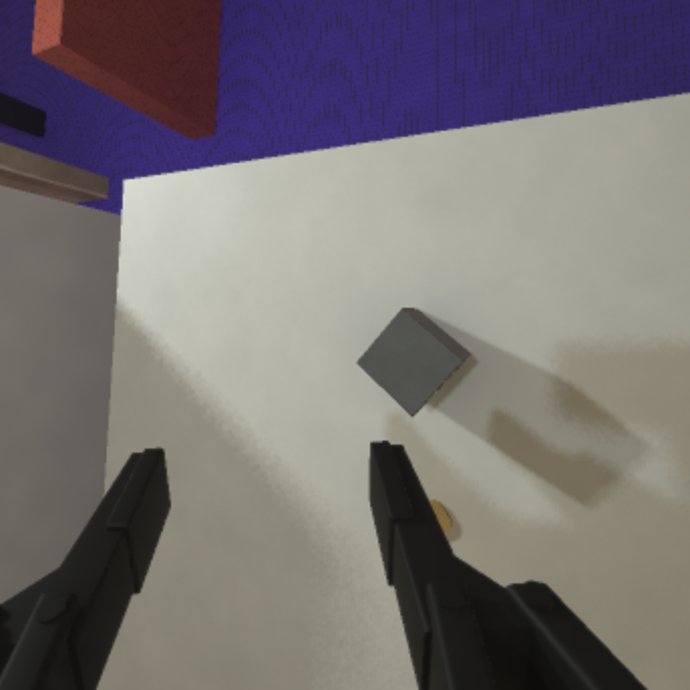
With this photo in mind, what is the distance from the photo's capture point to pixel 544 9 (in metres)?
1.054

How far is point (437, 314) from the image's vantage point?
0.313 m

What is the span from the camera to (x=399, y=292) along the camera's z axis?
1.053ft

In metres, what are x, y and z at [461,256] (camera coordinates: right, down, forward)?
(0.079, -0.065, 0.304)

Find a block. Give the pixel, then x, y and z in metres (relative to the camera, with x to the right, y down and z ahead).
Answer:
(413,359), at (0.040, 0.005, 0.274)

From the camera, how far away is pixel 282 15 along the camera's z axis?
1.307 m

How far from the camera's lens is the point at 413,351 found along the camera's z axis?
10.77 inches

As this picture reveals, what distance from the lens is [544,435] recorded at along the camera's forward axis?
11.71 inches

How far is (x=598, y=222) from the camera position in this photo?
27.4 cm

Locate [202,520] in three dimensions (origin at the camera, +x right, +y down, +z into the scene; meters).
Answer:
(-0.128, 0.147, 0.399)

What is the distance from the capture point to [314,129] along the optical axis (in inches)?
51.19
